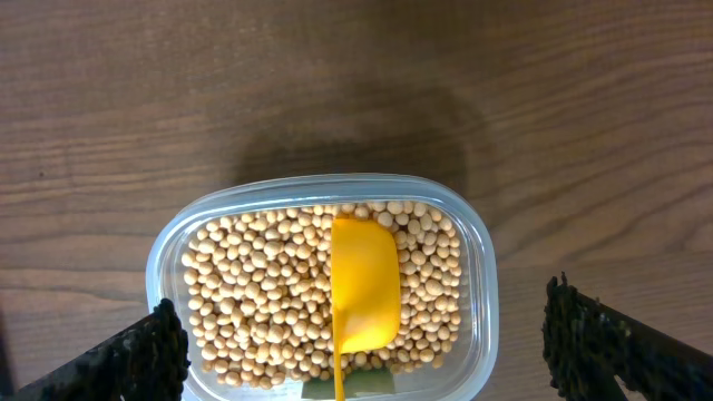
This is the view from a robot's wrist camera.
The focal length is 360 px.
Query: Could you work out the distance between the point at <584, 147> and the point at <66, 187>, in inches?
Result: Around 13.1 inches, point to point.
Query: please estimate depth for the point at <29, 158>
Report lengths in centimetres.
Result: It's about 23.2 centimetres away.
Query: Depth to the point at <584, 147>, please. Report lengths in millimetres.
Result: The camera is 225 millimetres from the point at <584, 147>.
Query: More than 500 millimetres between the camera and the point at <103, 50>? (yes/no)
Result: No
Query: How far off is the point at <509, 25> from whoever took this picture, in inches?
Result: 8.5 inches from the camera.
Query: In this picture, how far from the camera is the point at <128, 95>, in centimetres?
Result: 22.5 centimetres, roughly.
